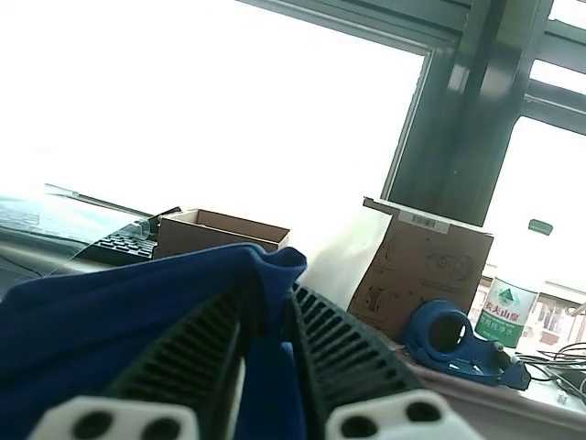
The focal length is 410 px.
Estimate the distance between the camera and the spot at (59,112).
825 millimetres.
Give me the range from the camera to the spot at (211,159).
810 millimetres.
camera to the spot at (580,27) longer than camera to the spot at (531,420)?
Yep.
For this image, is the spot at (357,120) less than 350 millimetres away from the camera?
Nope.
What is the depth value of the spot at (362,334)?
101 millimetres.
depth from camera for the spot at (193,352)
97 millimetres.
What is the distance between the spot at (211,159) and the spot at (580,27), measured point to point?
673 millimetres.
